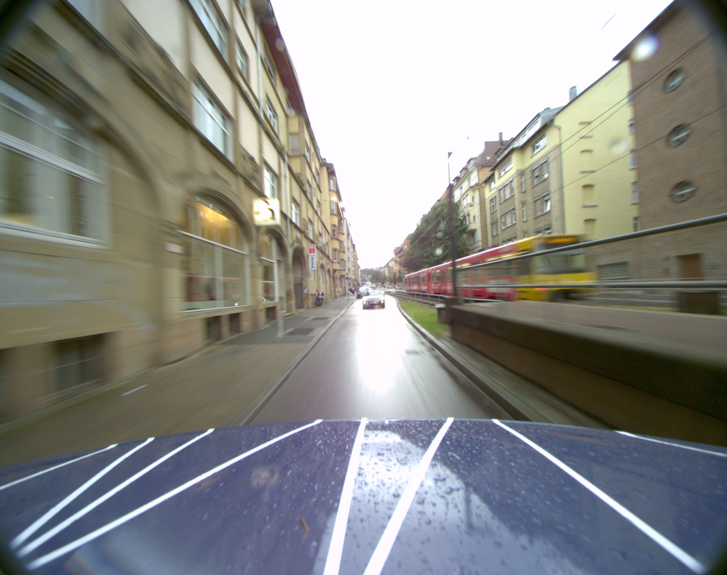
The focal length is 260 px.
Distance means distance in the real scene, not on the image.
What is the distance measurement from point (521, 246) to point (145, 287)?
13716 millimetres

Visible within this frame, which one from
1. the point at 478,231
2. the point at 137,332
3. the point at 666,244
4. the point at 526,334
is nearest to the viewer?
the point at 526,334

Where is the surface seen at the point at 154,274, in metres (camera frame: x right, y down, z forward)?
(-4.19, -0.31, 5.08)

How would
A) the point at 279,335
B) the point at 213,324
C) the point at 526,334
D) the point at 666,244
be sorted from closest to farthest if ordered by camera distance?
the point at 526,334, the point at 213,324, the point at 279,335, the point at 666,244

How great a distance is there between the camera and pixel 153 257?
16.7 feet

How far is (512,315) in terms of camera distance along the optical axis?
537 cm

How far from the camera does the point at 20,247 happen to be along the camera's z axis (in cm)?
328

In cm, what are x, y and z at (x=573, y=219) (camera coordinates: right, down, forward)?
(1978, -671, 2416)

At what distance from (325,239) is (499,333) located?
84.5 ft

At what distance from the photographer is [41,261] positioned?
337 centimetres

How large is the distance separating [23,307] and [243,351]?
3996 mm

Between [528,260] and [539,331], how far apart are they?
31.0 feet

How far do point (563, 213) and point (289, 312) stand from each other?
26431mm

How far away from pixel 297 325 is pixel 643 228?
2309 cm

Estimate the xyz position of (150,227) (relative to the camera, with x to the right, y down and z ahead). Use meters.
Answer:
(-4.28, -1.25, 5.10)

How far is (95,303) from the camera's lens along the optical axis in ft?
13.3

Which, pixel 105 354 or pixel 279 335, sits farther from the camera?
pixel 279 335

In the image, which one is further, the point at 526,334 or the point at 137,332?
the point at 137,332

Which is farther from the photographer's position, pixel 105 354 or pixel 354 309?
pixel 354 309

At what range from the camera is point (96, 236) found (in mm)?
4218

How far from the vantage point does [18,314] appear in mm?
3143

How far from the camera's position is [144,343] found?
4902mm

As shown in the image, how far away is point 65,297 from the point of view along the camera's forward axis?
3628mm
